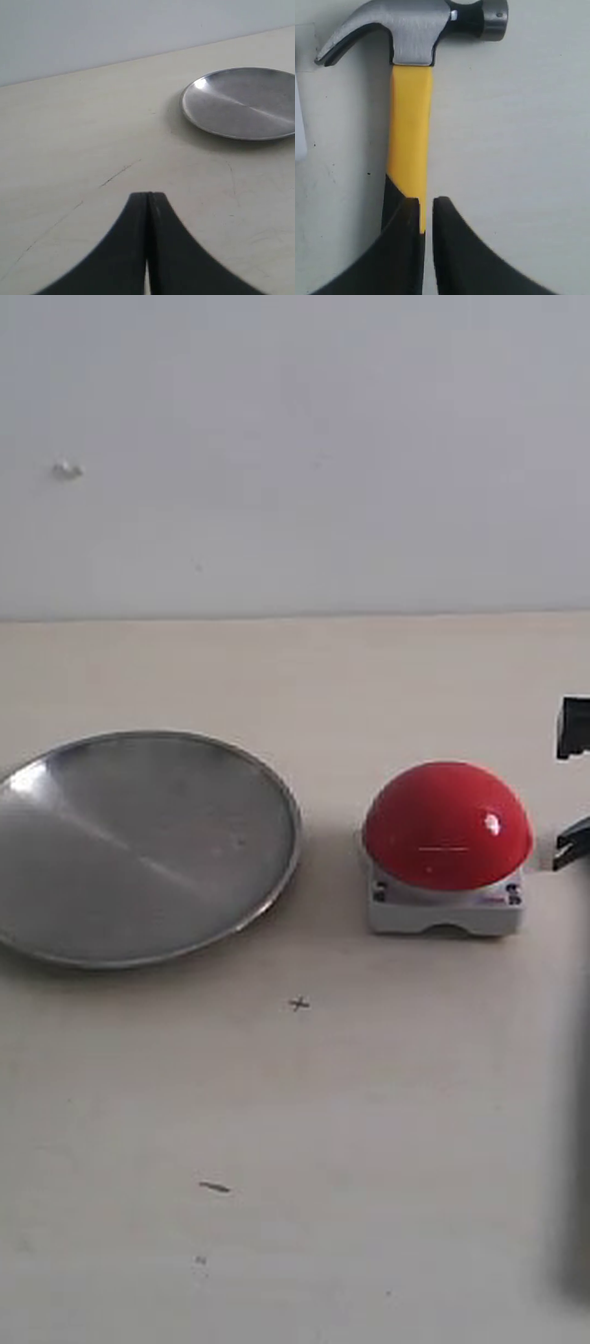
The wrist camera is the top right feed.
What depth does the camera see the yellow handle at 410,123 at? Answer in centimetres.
17.8 cm.
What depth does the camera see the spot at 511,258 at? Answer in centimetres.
22.2 cm.
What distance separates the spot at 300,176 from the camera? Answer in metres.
0.206 m.
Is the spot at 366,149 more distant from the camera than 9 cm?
Yes.
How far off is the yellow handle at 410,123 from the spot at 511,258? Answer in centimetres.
12.2 cm.
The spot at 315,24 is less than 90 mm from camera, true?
No.
